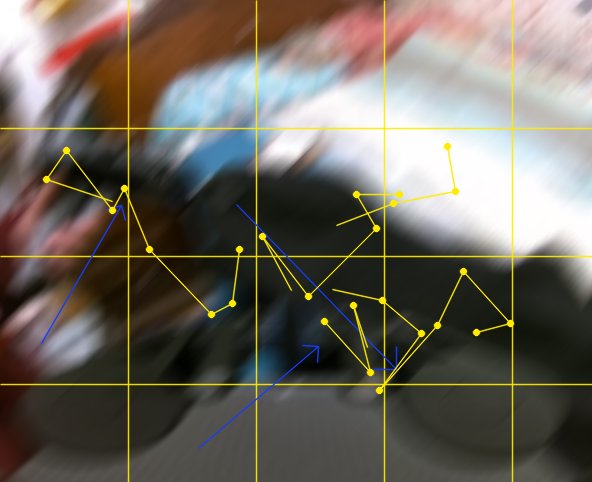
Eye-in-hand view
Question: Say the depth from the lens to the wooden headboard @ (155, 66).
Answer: Roughly 78.7 centimeters from the viewpoint.

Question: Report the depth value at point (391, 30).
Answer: 79.1 centimeters or so.

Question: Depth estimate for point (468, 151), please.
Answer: I'd estimate 44.9 centimeters.

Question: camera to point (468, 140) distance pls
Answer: Maybe 48.3 centimeters.

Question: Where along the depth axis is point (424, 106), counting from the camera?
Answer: That's 59.7 centimeters.

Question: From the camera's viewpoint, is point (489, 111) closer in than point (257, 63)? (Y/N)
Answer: Y.

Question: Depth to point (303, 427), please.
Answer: The camera is 4.4 centimeters from point (303, 427).

